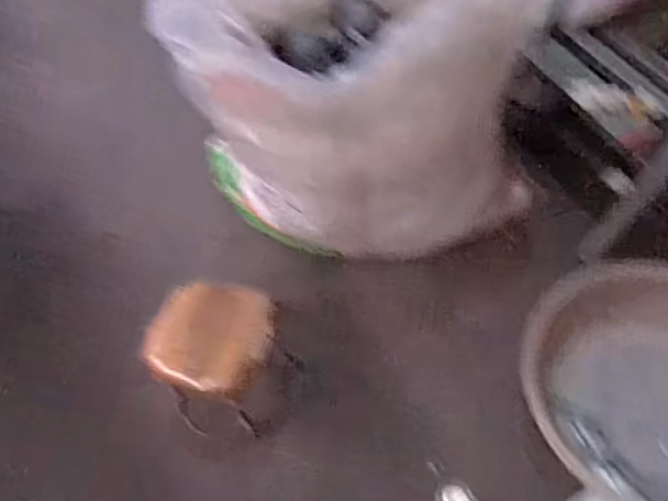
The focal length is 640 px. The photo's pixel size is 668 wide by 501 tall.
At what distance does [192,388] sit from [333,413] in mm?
373

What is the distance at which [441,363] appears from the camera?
1.443m

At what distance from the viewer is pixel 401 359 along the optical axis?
4.821ft

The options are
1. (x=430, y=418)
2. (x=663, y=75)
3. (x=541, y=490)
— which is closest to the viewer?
(x=541, y=490)

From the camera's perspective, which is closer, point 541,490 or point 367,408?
point 541,490

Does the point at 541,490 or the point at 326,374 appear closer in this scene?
the point at 541,490

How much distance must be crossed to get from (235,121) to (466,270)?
23.84 inches

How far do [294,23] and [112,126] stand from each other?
50.59 inches

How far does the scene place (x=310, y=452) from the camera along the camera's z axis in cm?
145.5

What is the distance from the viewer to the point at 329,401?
148.9 cm

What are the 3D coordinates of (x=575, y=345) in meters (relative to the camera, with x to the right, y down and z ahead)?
(0.564, 0.222, 1.473)

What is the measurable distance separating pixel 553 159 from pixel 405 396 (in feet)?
2.199

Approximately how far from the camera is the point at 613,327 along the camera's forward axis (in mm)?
1447

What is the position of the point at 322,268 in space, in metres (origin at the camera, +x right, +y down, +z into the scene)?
(-0.026, 0.042, 1.528)

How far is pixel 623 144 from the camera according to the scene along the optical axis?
4.833 feet

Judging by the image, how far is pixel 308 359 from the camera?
59.35 inches

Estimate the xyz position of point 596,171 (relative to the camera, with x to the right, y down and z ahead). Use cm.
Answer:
(63.9, -19.1, 151.3)

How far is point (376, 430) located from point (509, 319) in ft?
1.264

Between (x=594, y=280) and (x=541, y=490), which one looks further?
(x=594, y=280)

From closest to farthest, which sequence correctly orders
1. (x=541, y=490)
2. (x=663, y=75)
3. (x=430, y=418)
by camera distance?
(x=541, y=490)
(x=430, y=418)
(x=663, y=75)

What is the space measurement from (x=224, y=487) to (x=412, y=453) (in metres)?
0.426

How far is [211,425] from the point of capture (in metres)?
1.475

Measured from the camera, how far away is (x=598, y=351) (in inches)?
57.35
